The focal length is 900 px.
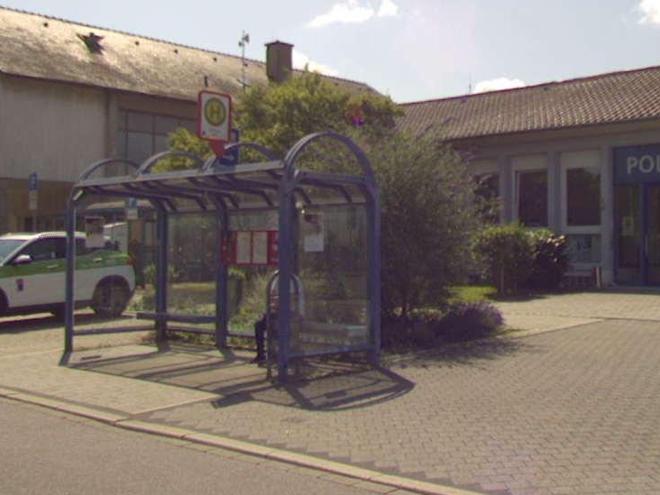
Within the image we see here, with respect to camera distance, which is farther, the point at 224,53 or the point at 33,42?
the point at 224,53

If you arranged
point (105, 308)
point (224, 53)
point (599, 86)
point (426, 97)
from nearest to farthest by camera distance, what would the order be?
point (105, 308), point (599, 86), point (426, 97), point (224, 53)

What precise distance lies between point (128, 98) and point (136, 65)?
3.42m

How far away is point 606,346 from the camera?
37.4ft

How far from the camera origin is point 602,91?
82.1 feet

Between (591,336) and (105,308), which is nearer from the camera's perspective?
(591,336)

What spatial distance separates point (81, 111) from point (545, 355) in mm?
27123

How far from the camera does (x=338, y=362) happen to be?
1078cm

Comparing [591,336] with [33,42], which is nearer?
[591,336]

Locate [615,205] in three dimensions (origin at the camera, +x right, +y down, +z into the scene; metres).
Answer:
(7.32, -1.06, 22.71)

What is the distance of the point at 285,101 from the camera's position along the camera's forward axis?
21.2 metres

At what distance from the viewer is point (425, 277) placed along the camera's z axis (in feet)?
41.9

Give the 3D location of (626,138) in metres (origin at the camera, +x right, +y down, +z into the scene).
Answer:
(7.44, -2.66, 22.18)

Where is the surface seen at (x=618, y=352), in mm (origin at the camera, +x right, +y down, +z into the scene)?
(3549, 1245, 10927)

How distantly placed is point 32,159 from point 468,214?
23519mm

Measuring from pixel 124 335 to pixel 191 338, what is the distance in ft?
4.49

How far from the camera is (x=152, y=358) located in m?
11.5

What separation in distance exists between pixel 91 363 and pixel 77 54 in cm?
2815

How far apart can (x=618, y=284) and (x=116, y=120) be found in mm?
21094

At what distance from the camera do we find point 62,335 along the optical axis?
1456 cm

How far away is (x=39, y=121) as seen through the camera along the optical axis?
1307 inches

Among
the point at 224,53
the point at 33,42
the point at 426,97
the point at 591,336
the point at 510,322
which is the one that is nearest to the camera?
the point at 591,336

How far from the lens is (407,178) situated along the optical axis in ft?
41.1
